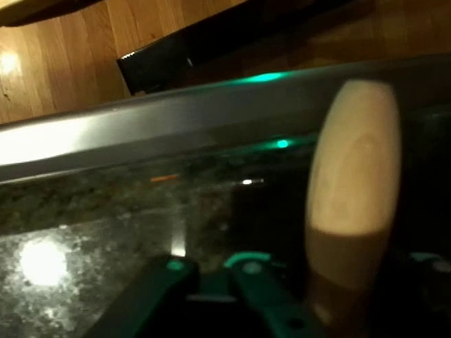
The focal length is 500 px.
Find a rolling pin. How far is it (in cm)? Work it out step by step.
Pixel: (357, 155)
Endpoints: (306, 205), (392, 222)
Size in pixels = √((392 - 306)² + (222 - 205)²) = 88 px
Actual size ≈ 2.2 cm
Distance = focal length × actual size / size in pixels = 500 × 2.2 / 88 = 12.5 cm
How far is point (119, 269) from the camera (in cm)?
18.1
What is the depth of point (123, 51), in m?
1.085
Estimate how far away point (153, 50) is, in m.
0.956
